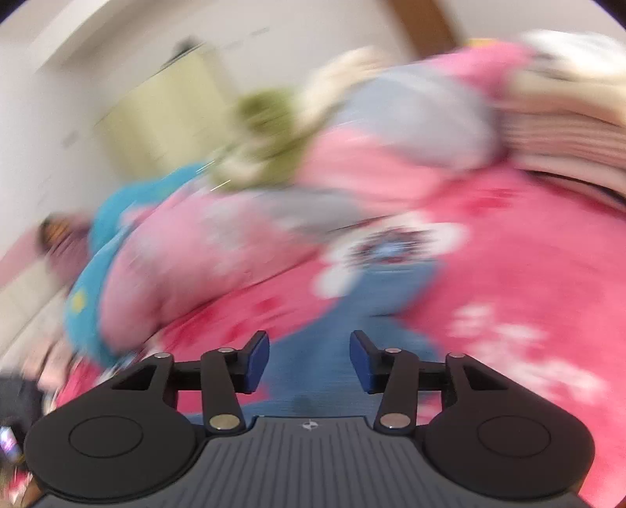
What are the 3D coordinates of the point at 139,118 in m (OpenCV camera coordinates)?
(-1.294, -1.137, 1.738)

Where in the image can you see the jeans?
[319,358]

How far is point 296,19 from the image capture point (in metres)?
1.862

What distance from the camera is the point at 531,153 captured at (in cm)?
37.2

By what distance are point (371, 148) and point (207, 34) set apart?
2509 mm

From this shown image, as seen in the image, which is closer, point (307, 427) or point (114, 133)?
point (307, 427)

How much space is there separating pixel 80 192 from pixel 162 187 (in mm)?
1096

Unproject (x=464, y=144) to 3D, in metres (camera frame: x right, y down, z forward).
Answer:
(0.297, -0.238, 0.472)

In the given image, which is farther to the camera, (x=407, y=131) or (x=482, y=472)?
(x=407, y=131)

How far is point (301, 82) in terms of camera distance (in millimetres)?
2155

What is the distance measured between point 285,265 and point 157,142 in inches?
76.31

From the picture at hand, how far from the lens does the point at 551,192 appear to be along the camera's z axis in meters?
0.366

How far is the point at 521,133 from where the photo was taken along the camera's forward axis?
36.7 cm

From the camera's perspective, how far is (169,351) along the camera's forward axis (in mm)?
540

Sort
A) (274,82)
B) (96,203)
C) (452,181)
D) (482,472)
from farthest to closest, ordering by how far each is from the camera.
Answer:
(274,82) → (96,203) → (452,181) → (482,472)

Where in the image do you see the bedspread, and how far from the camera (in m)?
[528,274], 0.274 m

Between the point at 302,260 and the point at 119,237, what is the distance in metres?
0.495

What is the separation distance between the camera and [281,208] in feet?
1.711

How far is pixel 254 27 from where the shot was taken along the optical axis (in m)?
1.866
